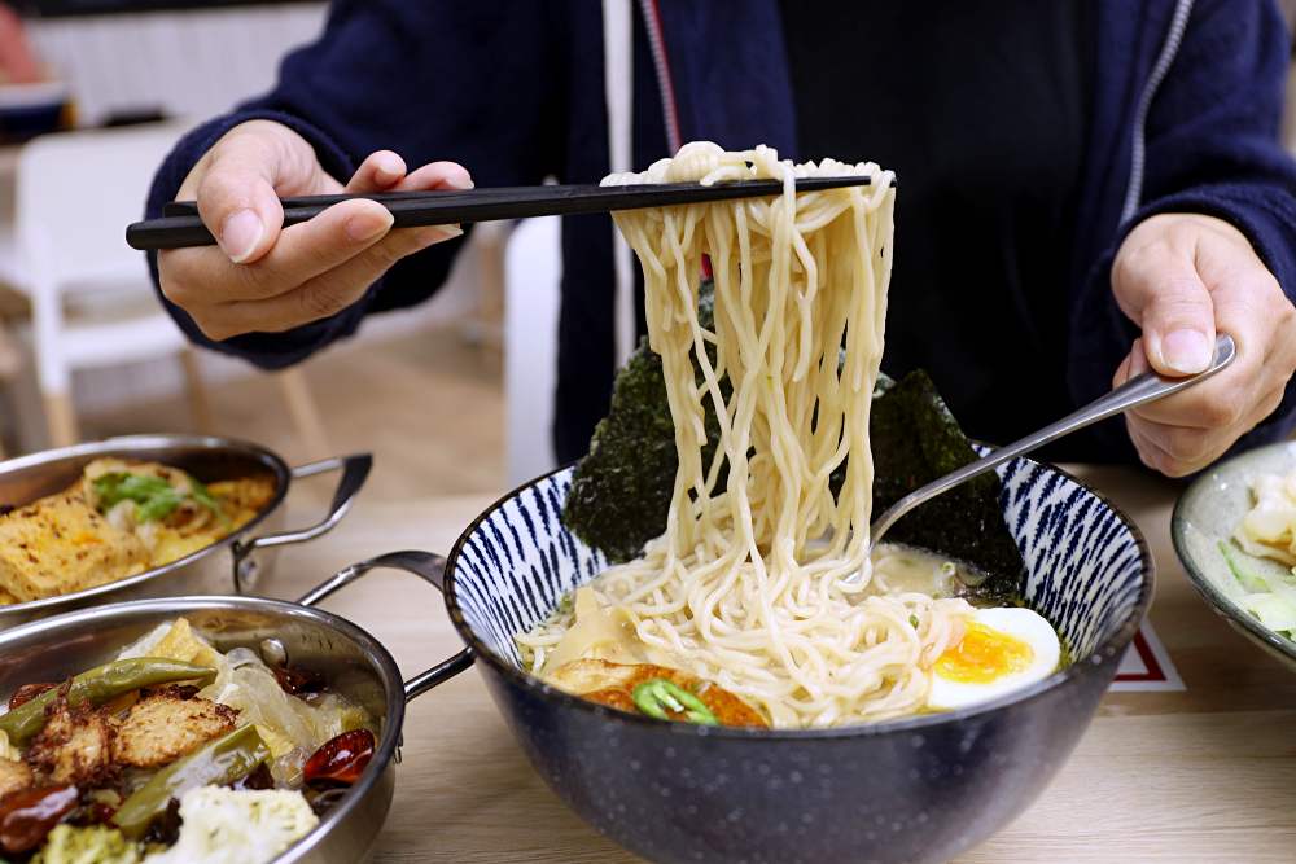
What's the additional depth of the stainless steel spoon at pixel column 1055, row 432 compared with the sliced green chili at pixel column 192, row 776? No need to be exact.
The depth of the stainless steel spoon at pixel column 1055, row 432 exceeds that of the sliced green chili at pixel column 192, row 776 by 7 cm.

Work out how far the soft boiled egg at pixel column 994, row 658 is from the camera's viewpoint. No need to be exact.
Seen from the camera, the soft boiled egg at pixel column 994, row 658 lies at a depth of 44 cm.

Say whether the spot at pixel column 624, row 735 sits closer to the lens than the black chopsticks at pixel column 478, row 206 does. True or false?
true

What depth does the camera see the spot at pixel column 747, row 275 at? No need to be exact.
The distance from the camera to the spot at pixel column 747, row 275 is 47 cm.

The spot at pixel column 1262, row 228 — depth? No need to be exact.
The camera's distance to the spot at pixel column 1262, row 228 comes out to 54 cm.

Compute the depth of the spot at pixel column 688, row 496 in camera coordinates. No need to be exact.
Looking through the camera, the spot at pixel column 688, row 496 is about 51 cm away.

Work out how far the black chopsticks at pixel column 478, row 206 is from the sliced green chili at pixel column 192, row 776. No need to be exact.
Going straight from the black chopsticks at pixel column 478, row 206 to the sliced green chili at pixel column 192, row 776 covers 17 cm.

